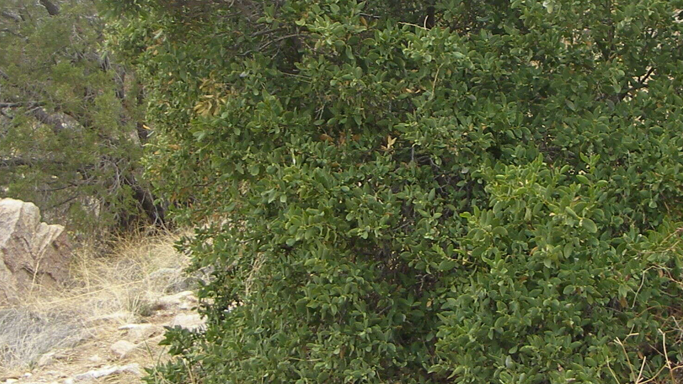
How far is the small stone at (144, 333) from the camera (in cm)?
752.3
